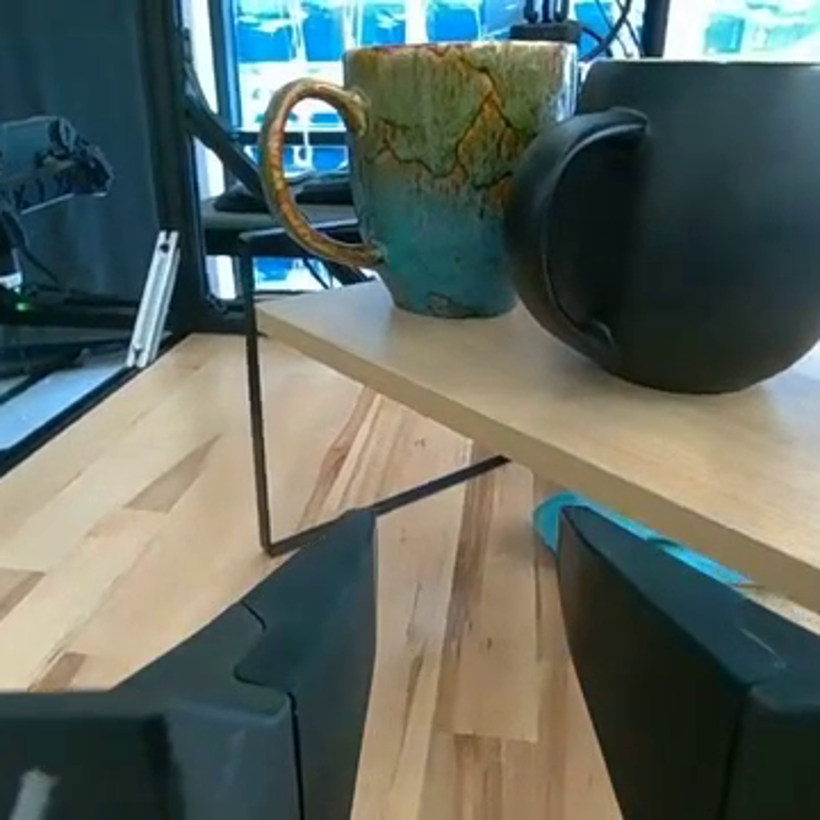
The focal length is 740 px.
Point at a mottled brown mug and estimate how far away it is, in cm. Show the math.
Position in the image: (445, 105)
Edges: (419, 46), (419, 313)
Apparent span = 313 - 46 = 267 px
Physical span ≈ 11.0 cm
Depth = focal length × physical span / apparent span = 740 × 11.0 / 267 = 30.5 cm
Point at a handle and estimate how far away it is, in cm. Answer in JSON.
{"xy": [358, 253], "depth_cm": 33.0}
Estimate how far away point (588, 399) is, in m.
0.253
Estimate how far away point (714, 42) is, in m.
3.132
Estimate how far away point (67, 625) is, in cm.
35.7
